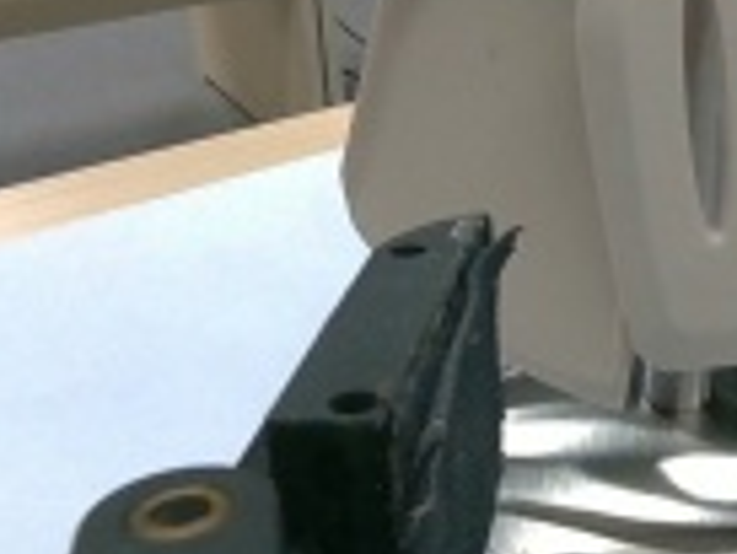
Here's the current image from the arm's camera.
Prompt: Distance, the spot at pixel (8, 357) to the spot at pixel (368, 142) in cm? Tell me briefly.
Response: Roughly 18.2 cm in a straight line.

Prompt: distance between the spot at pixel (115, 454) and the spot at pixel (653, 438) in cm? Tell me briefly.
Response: About 14.7 cm.

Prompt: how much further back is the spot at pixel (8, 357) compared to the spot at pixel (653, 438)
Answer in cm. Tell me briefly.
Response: 7.8 cm farther.

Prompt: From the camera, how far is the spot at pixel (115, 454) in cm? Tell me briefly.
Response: 34.5 cm or so.

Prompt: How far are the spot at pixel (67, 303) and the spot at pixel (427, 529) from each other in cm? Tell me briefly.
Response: Estimated: 34.8 cm.

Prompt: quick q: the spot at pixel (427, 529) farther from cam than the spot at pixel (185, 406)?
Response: no

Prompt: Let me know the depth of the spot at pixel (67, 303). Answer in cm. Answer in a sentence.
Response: The camera is 41.4 cm from the spot at pixel (67, 303).

